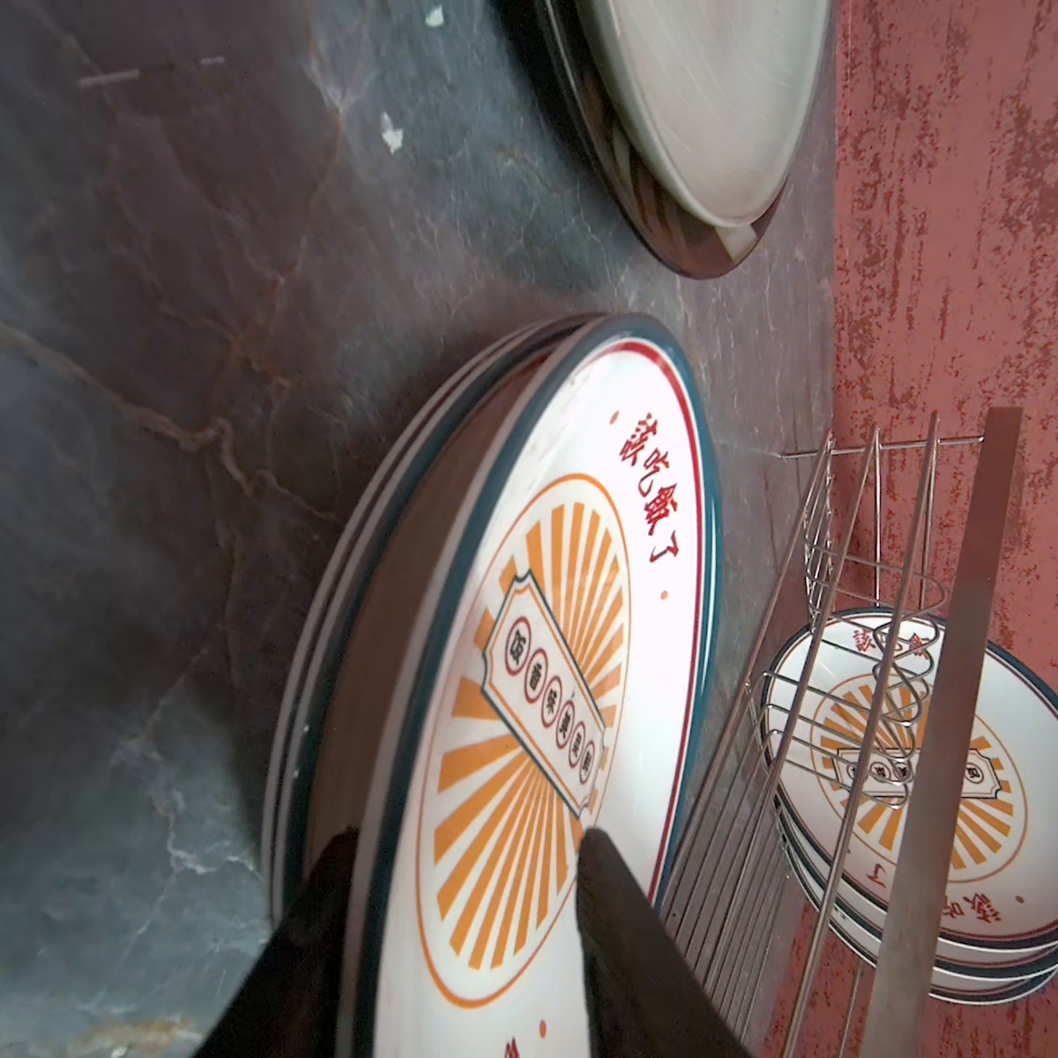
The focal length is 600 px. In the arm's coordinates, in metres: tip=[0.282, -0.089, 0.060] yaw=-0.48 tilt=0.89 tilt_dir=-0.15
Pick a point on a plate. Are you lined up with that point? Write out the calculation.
Plate: pixel (539, 736)
Where the gripper would land if lowered vertically: (278, 745)
Gap right in the image ≈ 0.064 m
Gap up in the image ≈ -0.017 m
Image right, in the arm's axes = (cos(yaw), sin(yaw)) = (cos(-0.48), sin(-0.48)) = (0.887, -0.462)
Image up, in the arm's axes = (-sin(yaw), cos(yaw)) = (0.462, 0.887)
Move = gap right * image right + gap up * image up = 0.064 * (0.887, -0.462) + (-0.017) * (0.462, 0.887) = (0.049, -0.045) m
Target = tip + move = (0.282, -0.089) + (0.049, -0.045) = (0.331, -0.134) m
Length of the move = sqrt(0.049^2 + (-0.045)^2) = 0.067 m
Lined up (within 0.02 m)? 0.067 >= 0.02, so no
